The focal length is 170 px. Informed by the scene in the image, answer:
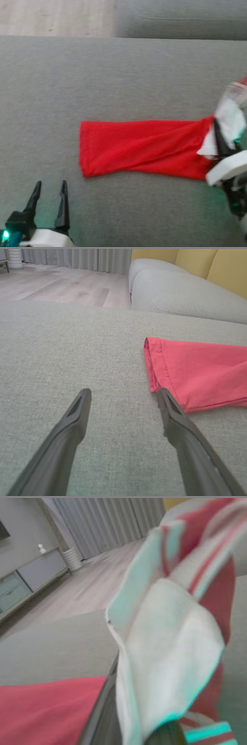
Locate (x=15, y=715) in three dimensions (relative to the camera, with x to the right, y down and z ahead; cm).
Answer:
(-13.1, 11.4, 19.9)

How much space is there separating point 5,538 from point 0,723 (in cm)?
284.2

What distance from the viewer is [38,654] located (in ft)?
1.144

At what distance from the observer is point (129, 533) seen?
338.5 centimetres

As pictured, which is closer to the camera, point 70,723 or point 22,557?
point 70,723

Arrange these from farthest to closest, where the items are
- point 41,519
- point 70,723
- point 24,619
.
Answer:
point 41,519, point 24,619, point 70,723

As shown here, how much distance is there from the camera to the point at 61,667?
0.272 metres

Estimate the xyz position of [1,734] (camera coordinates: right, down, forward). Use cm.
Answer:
(-13.4, 12.3, 17.6)

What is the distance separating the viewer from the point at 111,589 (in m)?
1.662

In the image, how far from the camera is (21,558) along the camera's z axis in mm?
2556

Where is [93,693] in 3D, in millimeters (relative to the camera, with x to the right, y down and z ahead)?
(-32, 76, 175)

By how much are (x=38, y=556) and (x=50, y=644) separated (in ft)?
8.254

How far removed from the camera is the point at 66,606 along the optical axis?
1.787 metres

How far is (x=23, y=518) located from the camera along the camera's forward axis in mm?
2722

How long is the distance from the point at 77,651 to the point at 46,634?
0.172m

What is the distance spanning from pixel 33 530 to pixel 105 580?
178.6 cm

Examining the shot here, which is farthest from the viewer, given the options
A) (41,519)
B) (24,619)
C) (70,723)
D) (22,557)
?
(41,519)

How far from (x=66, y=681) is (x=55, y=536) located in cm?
358.7

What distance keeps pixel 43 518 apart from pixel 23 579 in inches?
61.00

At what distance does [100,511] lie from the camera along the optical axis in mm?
3305

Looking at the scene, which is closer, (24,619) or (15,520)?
(24,619)

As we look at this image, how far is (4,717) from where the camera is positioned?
0.663 ft

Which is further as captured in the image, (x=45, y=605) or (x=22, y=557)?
(x=22, y=557)
